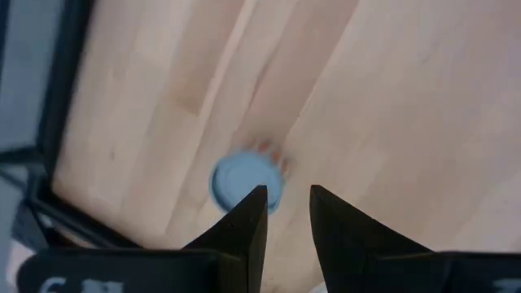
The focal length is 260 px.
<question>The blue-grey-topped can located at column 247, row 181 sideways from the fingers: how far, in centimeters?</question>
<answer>Best guess: 2.4 centimeters left.</answer>
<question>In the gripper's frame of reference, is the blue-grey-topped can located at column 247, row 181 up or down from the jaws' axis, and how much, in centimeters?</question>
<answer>You'd move 4.6 centimeters down.</answer>
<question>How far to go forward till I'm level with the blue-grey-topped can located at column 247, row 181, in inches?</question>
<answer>Still 4.1 inches.</answer>
